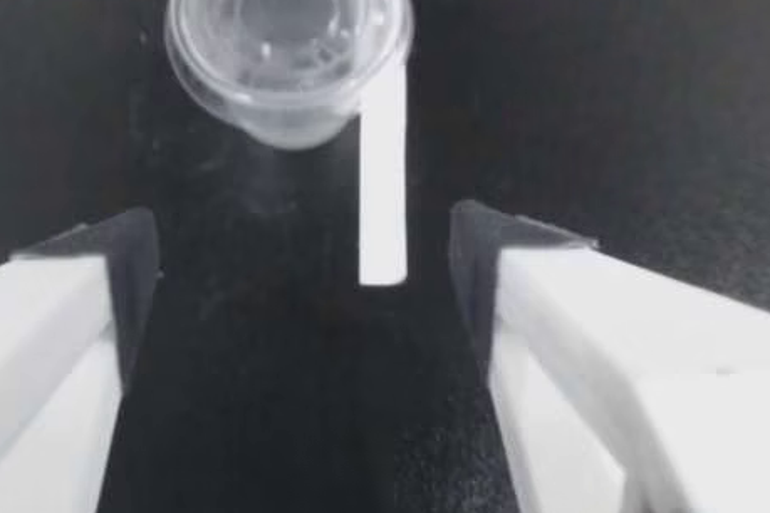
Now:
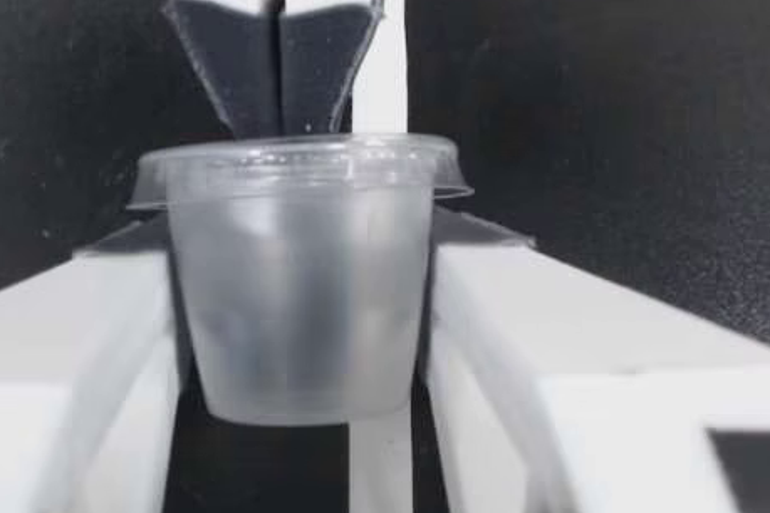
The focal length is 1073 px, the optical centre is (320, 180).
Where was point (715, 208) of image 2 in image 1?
[611, 40]
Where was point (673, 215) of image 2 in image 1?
[582, 44]
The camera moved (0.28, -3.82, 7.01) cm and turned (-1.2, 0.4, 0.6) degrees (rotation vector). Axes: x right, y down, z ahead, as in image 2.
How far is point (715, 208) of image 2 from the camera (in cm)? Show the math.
Same point in image 1: (611, 40)
Lens distortion: small
Without the rotation = (611, 40) rotated by (1.2, -0.4, -0.6) degrees = (602, 14)
Disparity in y = 14 − 208 = -194 px
Pixels from centre = 14 − 180 = -166 px
Depth = (focal length × move down − pixels from centre × move ahead) / disparity = (1073 × (-3.82) − (-166) × 7.01) / (-194) = (-4098.86 − (-1163.66)) / (-194) = -2935.2 / (-194) = 15.1 cm
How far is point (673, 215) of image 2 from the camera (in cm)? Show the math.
Same point in image 1: (582, 44)
Lens distortion: small
Without the rotation = (582, 44) rotated by (1.2, -0.4, -0.6) degrees = (573, 19)
Disparity in y = 19 − 215 = -196 px
Pixels from centre = 19 − 180 = -161 px
Depth = (focal length × move down − pixels from centre × move ahead) / disparity = (1073 × (-3.82) − (-161) × 7.01) / (-196) = (-4098.86 − (-1128.61)) / (-196) = -2970.25 / (-196) = 15.2 cm
